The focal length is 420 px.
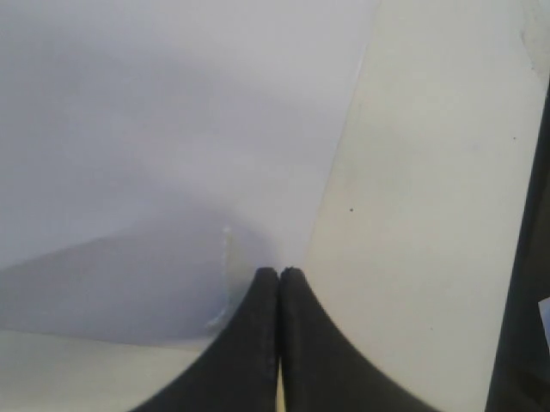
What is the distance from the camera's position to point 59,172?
9.9 centimetres

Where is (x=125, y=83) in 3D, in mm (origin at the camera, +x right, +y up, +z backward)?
(-36, 26, -105)

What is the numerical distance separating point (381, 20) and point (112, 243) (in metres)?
0.108

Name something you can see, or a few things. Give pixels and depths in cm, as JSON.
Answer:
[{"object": "counter", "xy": [429, 215], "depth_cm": 15.3}]

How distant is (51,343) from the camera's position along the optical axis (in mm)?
100

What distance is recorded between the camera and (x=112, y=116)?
4.08 inches

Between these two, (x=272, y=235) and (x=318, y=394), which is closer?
(x=318, y=394)

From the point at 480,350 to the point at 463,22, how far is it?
12.6 cm

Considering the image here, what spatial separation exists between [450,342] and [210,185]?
11.2cm

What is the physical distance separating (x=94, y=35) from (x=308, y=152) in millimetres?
65

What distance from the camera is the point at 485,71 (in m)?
0.164

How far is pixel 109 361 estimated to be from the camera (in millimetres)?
106

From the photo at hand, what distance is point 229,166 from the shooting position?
118mm

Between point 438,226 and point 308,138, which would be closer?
point 308,138

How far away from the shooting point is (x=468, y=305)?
164 mm

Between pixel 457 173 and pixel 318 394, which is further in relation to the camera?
pixel 457 173

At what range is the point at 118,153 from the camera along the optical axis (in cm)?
10.5

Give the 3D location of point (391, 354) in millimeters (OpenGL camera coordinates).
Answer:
(41, -58, -147)
